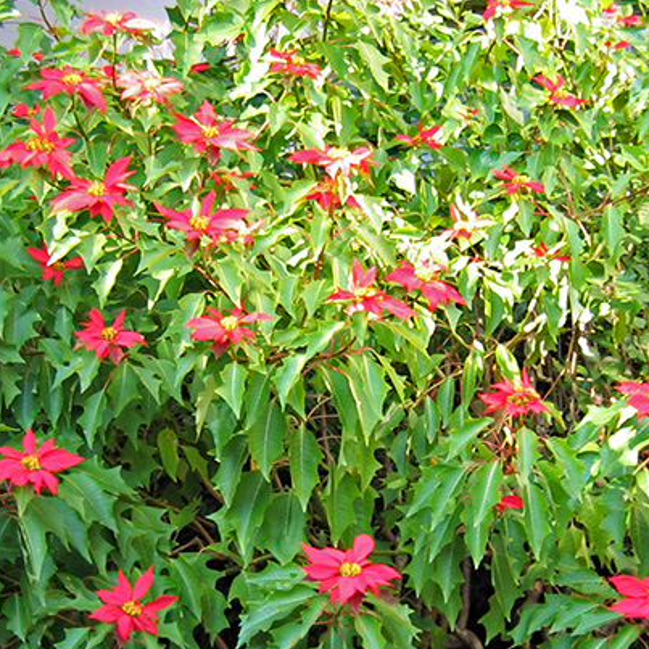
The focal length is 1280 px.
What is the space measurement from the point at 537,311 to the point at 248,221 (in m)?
0.90

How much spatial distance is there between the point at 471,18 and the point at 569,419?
1106mm

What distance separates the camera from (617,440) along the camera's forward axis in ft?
8.44

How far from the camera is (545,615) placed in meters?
2.82

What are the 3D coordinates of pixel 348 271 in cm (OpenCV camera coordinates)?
(5, -11, 271)

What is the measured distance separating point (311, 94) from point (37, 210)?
2.31ft

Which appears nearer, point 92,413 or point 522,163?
point 92,413

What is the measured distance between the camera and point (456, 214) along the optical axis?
2.94 m

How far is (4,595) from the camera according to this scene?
9.32ft

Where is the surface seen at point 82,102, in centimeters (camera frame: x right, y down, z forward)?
(-56, -52, 301)

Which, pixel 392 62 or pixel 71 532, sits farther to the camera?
pixel 392 62

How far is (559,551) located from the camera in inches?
114

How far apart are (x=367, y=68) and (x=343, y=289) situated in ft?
2.63

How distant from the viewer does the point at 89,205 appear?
8.86ft

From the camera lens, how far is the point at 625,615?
272 centimetres

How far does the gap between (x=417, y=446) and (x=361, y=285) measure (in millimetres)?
490

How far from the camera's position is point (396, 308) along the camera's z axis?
2526 millimetres

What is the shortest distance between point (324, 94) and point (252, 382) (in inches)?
33.3

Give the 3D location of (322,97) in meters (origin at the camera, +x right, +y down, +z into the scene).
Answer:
(-0.01, -0.52, 3.02)

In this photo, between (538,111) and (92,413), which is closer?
(92,413)

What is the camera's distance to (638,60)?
3442 mm
